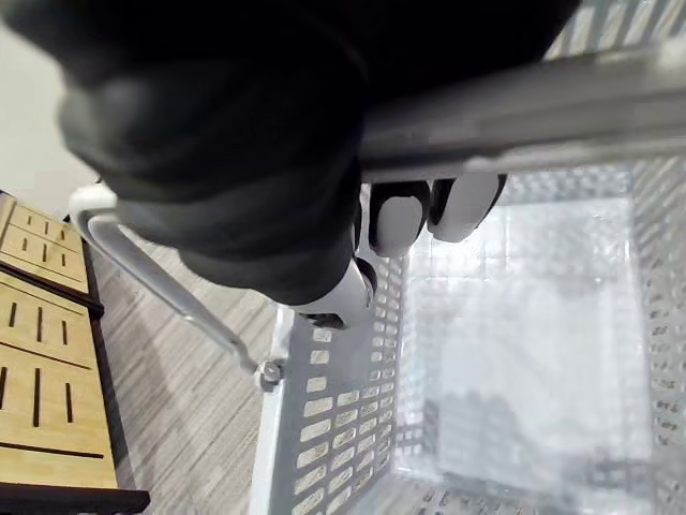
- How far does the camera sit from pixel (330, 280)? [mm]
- 81 millimeters
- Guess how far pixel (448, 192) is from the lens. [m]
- 0.09 meters
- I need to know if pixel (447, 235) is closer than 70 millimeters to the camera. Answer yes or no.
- no
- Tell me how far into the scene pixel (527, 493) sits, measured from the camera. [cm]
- 27 centimeters
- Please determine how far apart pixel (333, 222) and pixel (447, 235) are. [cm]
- 5 centimeters
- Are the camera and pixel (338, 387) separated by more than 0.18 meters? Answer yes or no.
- yes
